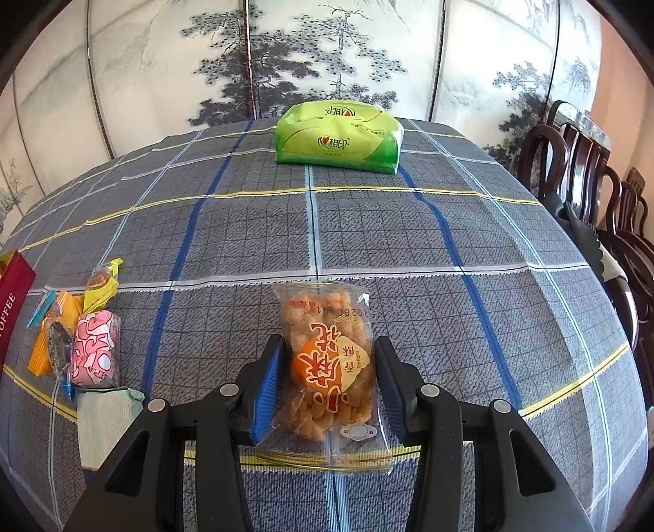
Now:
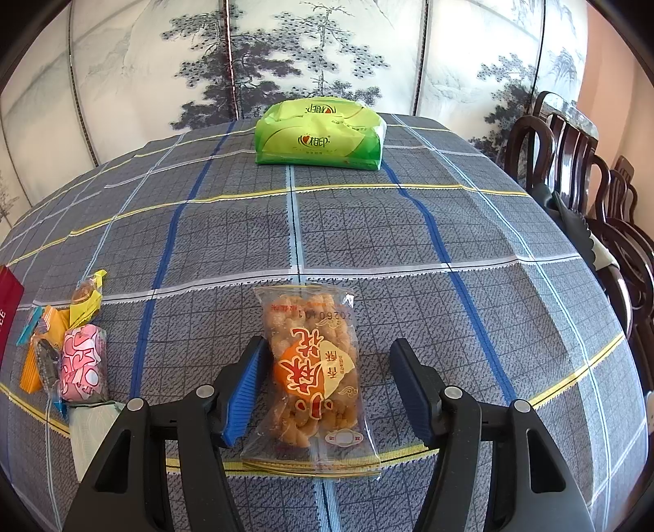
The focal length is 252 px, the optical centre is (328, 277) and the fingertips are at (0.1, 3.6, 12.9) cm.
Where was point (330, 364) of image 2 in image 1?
[347, 359]
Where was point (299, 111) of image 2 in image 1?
[319, 113]
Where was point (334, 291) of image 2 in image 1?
[350, 289]
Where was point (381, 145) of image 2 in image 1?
[399, 149]
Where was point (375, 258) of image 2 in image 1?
[391, 258]
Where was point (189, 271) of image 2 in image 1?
[208, 265]
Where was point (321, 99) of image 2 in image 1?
[340, 101]
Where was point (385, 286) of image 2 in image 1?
[400, 285]
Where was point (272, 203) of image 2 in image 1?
[292, 202]
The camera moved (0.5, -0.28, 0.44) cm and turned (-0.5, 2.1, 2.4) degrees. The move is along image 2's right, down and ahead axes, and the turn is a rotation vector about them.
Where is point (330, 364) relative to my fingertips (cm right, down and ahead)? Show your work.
Match in image 1: (347, 359)
Lens distortion: small
With the camera's turn undone = (347, 359) rotated by (0.5, -2.1, -2.4) degrees = (341, 356)
Shift in x = 341 - 330 = 11 px
Pixels from centre = 341 - 328 = 13 px
Depth = (focal length * move right - pixels from centre * move ahead) / shift = (252 * 0.5 - 13 * 0.44) / 11 = (126 - 5.72) / 11 = 120.28 / 11 = 10.9 cm
Right of the camera = (x - centre x) * depth / focal length = (330 - 328) * 10.9 / 252 = 0.1 cm
Down from the camera = (y - centre y) * depth / focal length = (364 - 277) * 10.9 / 252 = 3.8 cm
From the fingertips = (right, down, depth) - fingertips = (0.1, 3.8, 10.9) - (0.1, 3.6, 12.9) = (0.0, 0.2, -2.0) cm
Is that point where the fingertips would close? yes
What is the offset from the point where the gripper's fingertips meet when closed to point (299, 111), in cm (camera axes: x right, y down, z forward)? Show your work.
Match in image 1: (319, 113)
Lens distortion: too large to triangulate
Depth by eye ~ 22.4 cm
Right of the camera ~ -3.1 cm
Down from the camera ~ -17.6 cm
From the fingertips = (right, down, depth) - fingertips = (-3.1, -17.6, 22.4) - (0.1, 3.6, 12.9) = (-3.2, -21.2, 9.5) cm
Is that point where the fingertips would close? no
